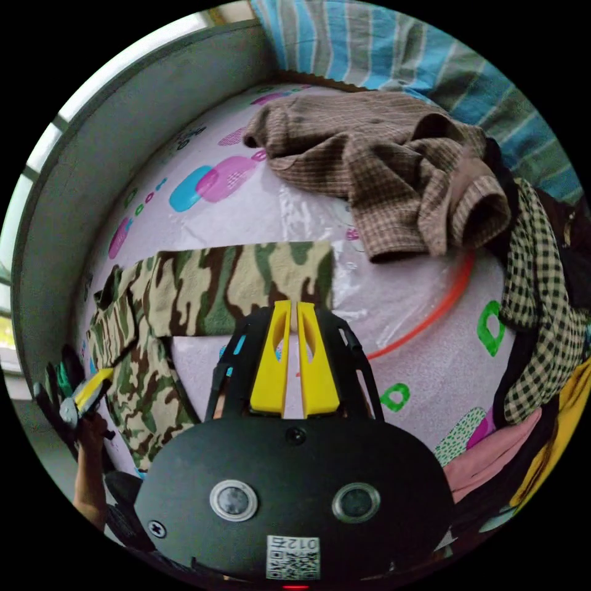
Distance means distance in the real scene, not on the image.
straight-line distance the spot at x=389, y=279 to the spot at x=166, y=419: 44.1 cm.
the spot at x=166, y=419 depth: 21.7 cm.
the spot at x=389, y=279 depth value: 20.4 cm.
distance between the spot at x=309, y=173 and the spot at x=398, y=229: 14.2 cm.
sensor-to-spot at x=398, y=229 distance: 17.4 cm.
camera range to the spot at x=309, y=173: 20.4 cm.
measured depth of the spot at x=273, y=281: 22.2 cm.
camera range to the spot at x=325, y=261: 21.7 cm.
